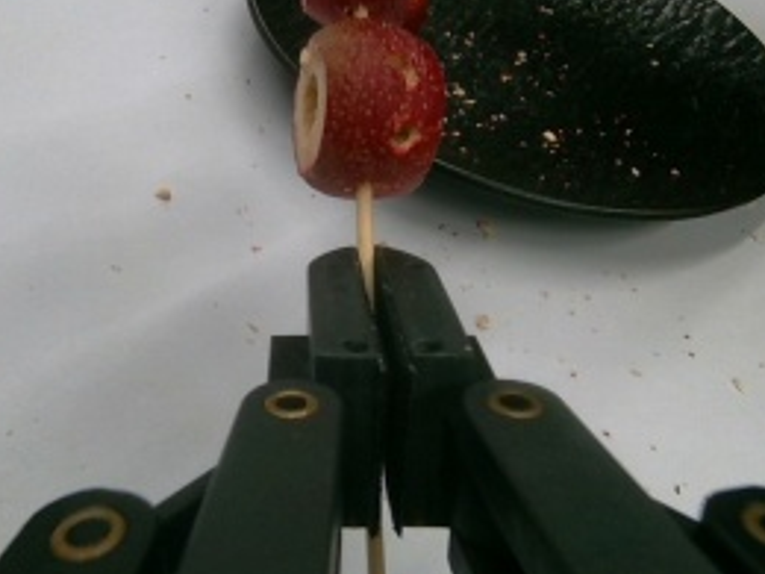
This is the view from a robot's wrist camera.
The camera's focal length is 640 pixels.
How far away does the fruit seen at (x=372, y=95) sit from the point where this was shot?
a: 8.5cm
b: 4.0cm
a

Can you estimate how wide the fruit seen at (x=372, y=95) actually is?
a: 4.2cm
b: 2.2cm
b

Estimate how far the textured black plate seen at (x=622, y=104) lies from the fruit seen at (x=372, y=95) in the physical scene.
a: 9.1cm
b: 19.3cm
c: 4.2cm
b

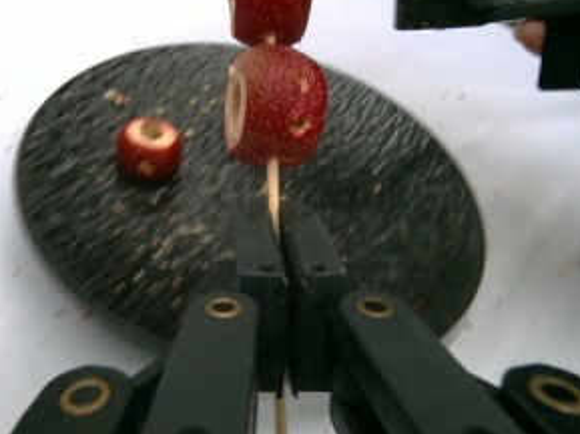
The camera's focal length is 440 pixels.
How far away does the textured black plate seen at (x=129, y=238) sit from the point where this was shot?
a: 27.5cm
b: 6.4cm
c: 16.9cm
d: 10.4cm
c

Estimate how far the textured black plate seen at (x=129, y=238) lies from the fruit seen at (x=277, y=93) in the physical scene.
a: 30.6cm
b: 52.9cm
c: 17.7cm
d: 10.2cm
d

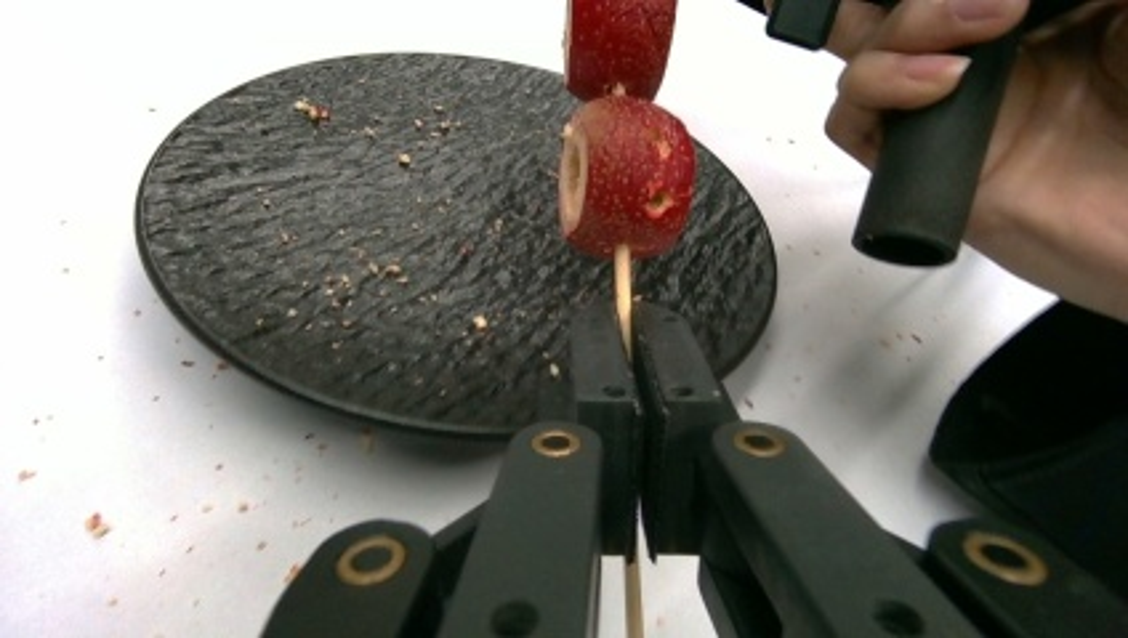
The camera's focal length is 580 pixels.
How far away does the textured black plate seen at (x=331, y=256) sit from the point where this was shot?
a: 17.8cm
b: 9.2cm
c: 34.6cm
a

Estimate how far the red slice seen at (x=629, y=158) lies from the textured black plate seen at (x=331, y=256) in the physical scene.
a: 2.5cm
b: 11.8cm
c: 5.5cm
b

